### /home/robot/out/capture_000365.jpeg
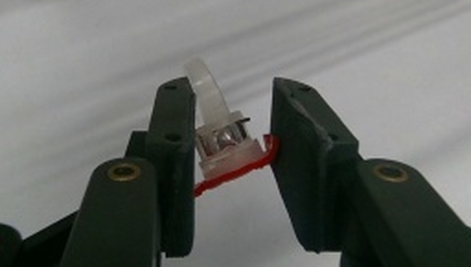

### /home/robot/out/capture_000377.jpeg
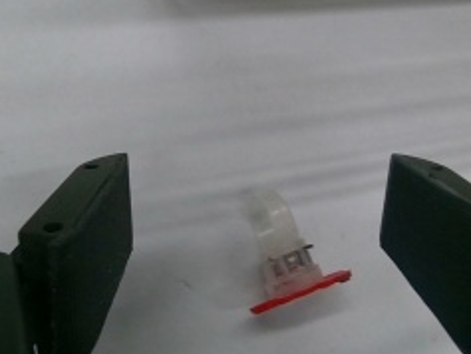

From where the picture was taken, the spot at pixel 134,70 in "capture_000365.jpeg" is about 160 mm away.
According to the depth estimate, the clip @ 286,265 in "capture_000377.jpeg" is 128 mm from the camera.
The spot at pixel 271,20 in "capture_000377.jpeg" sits 165 mm from the camera.
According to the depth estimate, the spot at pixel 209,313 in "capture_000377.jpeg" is 128 mm from the camera.
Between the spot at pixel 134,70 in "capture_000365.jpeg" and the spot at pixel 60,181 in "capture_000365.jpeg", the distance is 52 mm.
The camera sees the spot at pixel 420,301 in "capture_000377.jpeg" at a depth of 144 mm.
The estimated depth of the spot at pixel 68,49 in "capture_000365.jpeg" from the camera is 157 mm.
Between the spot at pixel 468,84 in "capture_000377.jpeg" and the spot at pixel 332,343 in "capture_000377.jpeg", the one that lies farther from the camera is the spot at pixel 468,84 in "capture_000377.jpeg".
